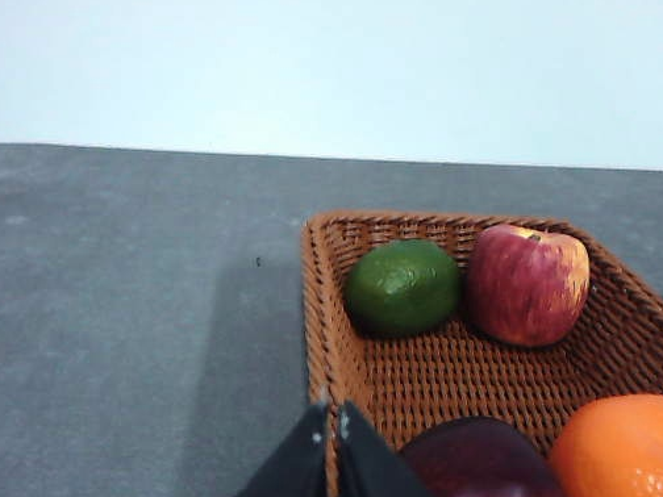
> Which of the two, the dark red fruit located at (492, 485) or the red-yellow apple, is further from the camera?
Between the dark red fruit located at (492, 485) and the red-yellow apple, the greater distance from the camera belongs to the red-yellow apple.
> Determine the physical width of the green fruit located at (403, 288).
To fit around the green fruit located at (403, 288), the fingers should spread 71 millimeters.
> Which sits closer to the camera, the green fruit located at (403, 288) or the orange fruit located at (650, 485), in this frame?
Between the green fruit located at (403, 288) and the orange fruit located at (650, 485), the one closer to the camera is the orange fruit.
